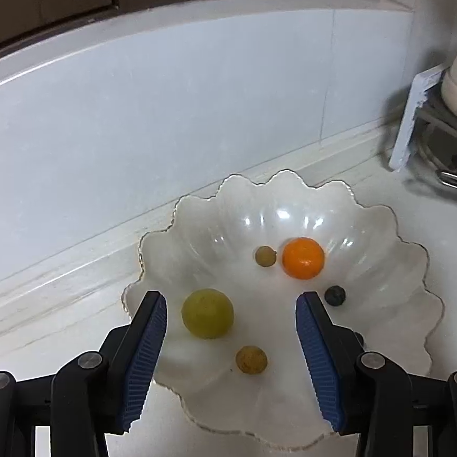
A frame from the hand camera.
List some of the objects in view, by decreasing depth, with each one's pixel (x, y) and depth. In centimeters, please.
1. orange fruit: [303, 258]; 32.0 cm
2. dark blueberry: [335, 296]; 30.6 cm
3. green round fruit: [208, 313]; 27.2 cm
4. white scalloped bowl: [254, 380]; 26.2 cm

